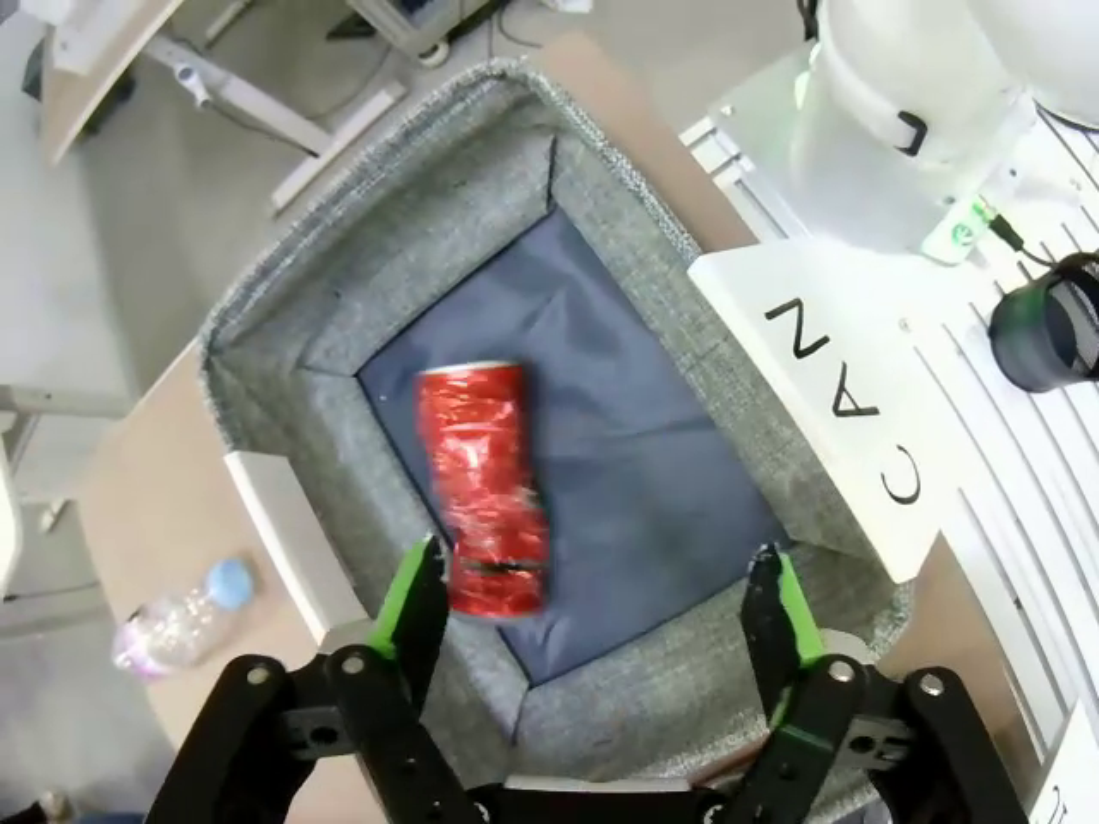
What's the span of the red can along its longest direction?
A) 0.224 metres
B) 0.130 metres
B)
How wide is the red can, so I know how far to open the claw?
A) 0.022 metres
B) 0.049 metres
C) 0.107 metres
B)
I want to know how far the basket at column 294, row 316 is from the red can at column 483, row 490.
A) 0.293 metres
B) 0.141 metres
B)
